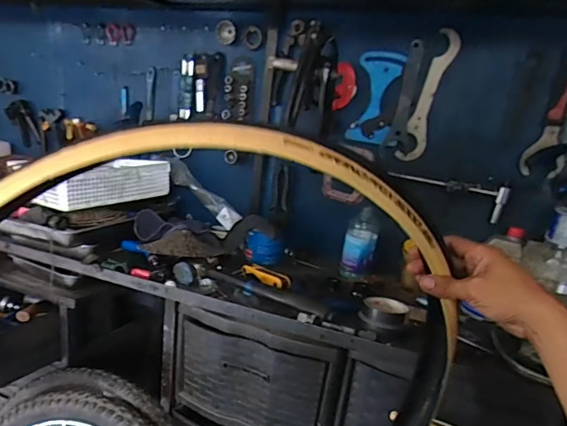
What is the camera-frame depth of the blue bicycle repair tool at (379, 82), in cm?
105.2
